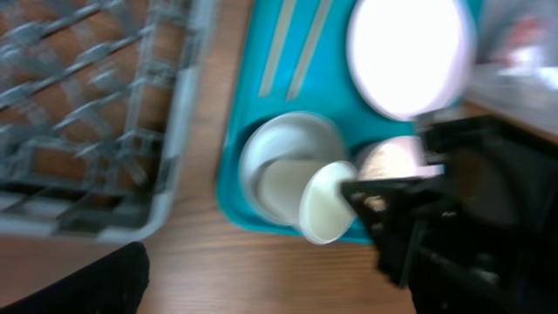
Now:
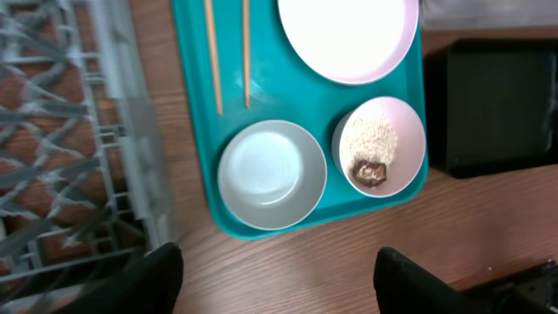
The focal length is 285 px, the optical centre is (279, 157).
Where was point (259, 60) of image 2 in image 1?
[314, 62]
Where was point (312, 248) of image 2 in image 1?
[296, 260]
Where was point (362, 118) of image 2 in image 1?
[385, 152]
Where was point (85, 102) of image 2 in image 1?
[142, 31]
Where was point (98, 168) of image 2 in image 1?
[127, 99]
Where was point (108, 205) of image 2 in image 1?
[120, 139]
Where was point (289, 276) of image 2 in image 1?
[264, 281]
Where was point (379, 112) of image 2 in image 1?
[403, 152]
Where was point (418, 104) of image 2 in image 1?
hidden
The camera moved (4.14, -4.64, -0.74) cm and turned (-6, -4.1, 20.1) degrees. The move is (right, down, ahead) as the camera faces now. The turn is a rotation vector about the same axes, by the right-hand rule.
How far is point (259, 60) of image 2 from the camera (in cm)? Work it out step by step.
In image 1: (314, 62)
Lens distortion: small
Corrected for the turn = (314, 62) rotated by (6, 4.1, -20.1) degrees = (294, 17)
Shift in y = 17 - 60 = -43 px
Pixels from centre = 17 - 157 = -140 px
Depth = (focal length · move down - pixels from centre · move ahead) / shift = (285 · (-4.64) - (-140) · (-0.74)) / (-43) = (-1322.4 - 103.6) / (-43) = -1426 / (-43) = 33.2 cm
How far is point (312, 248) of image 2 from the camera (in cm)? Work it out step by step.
In image 1: (296, 260)
Lens distortion: small
Corrected for the turn = (296, 260) rotated by (6, 4.1, -20.1) degrees = (344, 214)
Shift in y = 214 - 248 = -34 px
Pixels from centre = 214 - 157 = 57 px
Depth = (focal length · move down - pixels from centre · move ahead) / shift = (285 · (-4.64) - 57 · (-0.74)) / (-34) = (-1322.4 - (-42.18)) / (-34) = -1280.22 / (-34) = 37.7 cm
